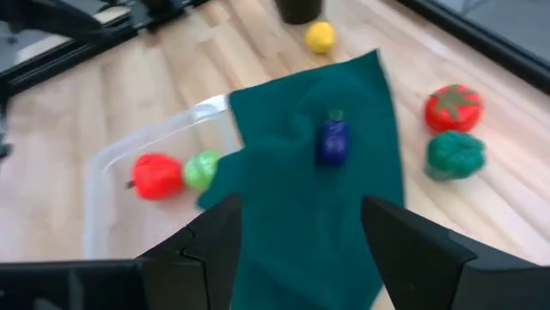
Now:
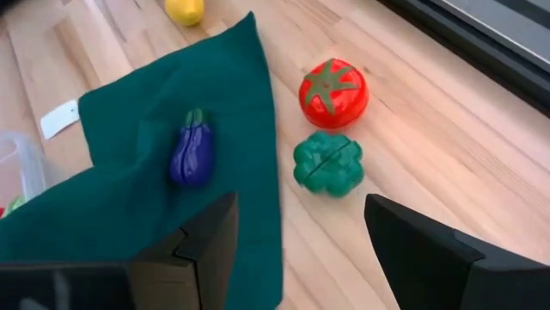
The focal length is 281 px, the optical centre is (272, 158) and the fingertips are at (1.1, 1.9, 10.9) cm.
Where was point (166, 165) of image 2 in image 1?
[316, 146]
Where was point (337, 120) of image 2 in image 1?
[460, 126]
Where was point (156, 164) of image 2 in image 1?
[310, 144]
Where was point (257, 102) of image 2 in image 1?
[381, 112]
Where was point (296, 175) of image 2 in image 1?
[431, 159]
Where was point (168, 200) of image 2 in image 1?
[315, 171]
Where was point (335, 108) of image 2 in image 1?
[460, 117]
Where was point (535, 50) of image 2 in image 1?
out of view
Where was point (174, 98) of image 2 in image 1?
[317, 100]
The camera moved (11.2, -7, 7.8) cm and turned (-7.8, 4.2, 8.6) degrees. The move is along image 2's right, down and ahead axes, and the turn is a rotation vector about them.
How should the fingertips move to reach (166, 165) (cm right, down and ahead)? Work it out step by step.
Match in image 1: (316, 146)
Lens distortion: small
Corrected for the turn = (316, 146) rotated by (7.8, -4.2, -8.6) degrees = (291, 103)
Parallax in x = 291 − 166 = 125 px
Pixels from centre = 291 − 272 = 19 px
Depth = (focal length × move right − pixels from centre × move ahead) / parallax = (281 × 11.2 − 19 × 7.8) / 125 = (3147.2 − 148.2) / 125 = 2999 / 125 = 24.0 cm
Right of the camera = (x − centre x) × depth / focal length = (166 − 272) × 24.0 / 281 = -9.1 cm
Down from the camera = (y − centre y) × depth / focal length = (165 − 158) × 24.0 / 281 = 0.6 cm
From the fingertips = (right, down, depth) − fingertips = (-9.1, 0.6, 24.0) − (1.1, 1.9, 10.9) = (-10.2, -1.3, 13.1) cm
If I closed now, would that point be between the fingertips? no
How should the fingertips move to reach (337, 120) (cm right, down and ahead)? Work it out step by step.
Match in image 1: (460, 126)
Lens distortion: small
Corrected for the turn = (460, 126) rotated by (7.8, -4.2, -8.6) degrees = (427, 63)
Parallax in x = 427 − 337 = 90 px
Pixels from centre = 427 − 272 = 155 px
Depth = (focal length × move right − pixels from centre × move ahead) / parallax = (281 × 11.2 − 155 × 7.8) / 90 = (3147.2 − 1209) / 90 = 1938.2 / 90 = 21.5 cm
Right of the camera = (x − centre x) × depth / focal length = (337 − 272) × 21.5 / 281 = 5.0 cm
Down from the camera = (y − centre y) × depth / focal length = (120 − 158) × 21.5 / 281 = -2.9 cm
From the fingertips = (right, down, depth) − fingertips = (5.0, -2.9, 21.5) − (1.1, 1.9, 10.9) = (3.9, -4.8, 10.6) cm
If I closed now, would that point be between the fingertips? no
